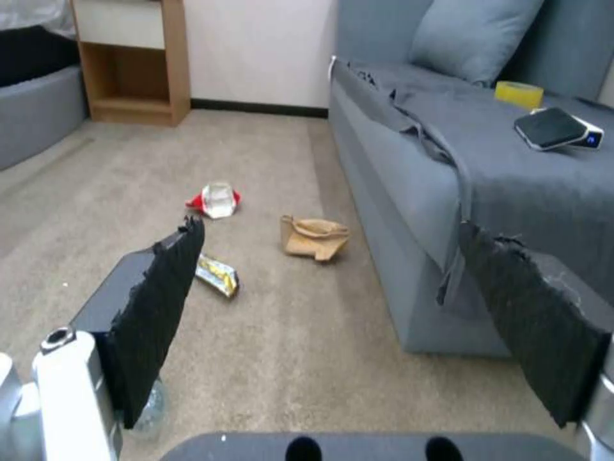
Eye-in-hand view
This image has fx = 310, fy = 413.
1. What's the distance to the surface at (139,223) from the camera position in cm?
88.3cm
2. distance the surface at (335,279) and the surface at (430,115)
In cm, please.
35.0cm
3. The surface at (335,279) vs the surface at (575,190): is the first one nearer the camera?
no
4. Can you tell me whether the surface at (421,37) or the surface at (430,115) is closer to the camera?
the surface at (430,115)
5. Quick one: depth of the surface at (466,25) in cm?
113.5cm
6. Tell me the distance from the viewpoint to the surface at (388,319). In cm, please.
67.9cm
7. how far the surface at (139,223) from the surface at (388,319)
In cm, please.
70.6cm
8. Report the point-to-point distance between the surface at (466,25) and the surface at (421,37). In cm, please.
34.5cm
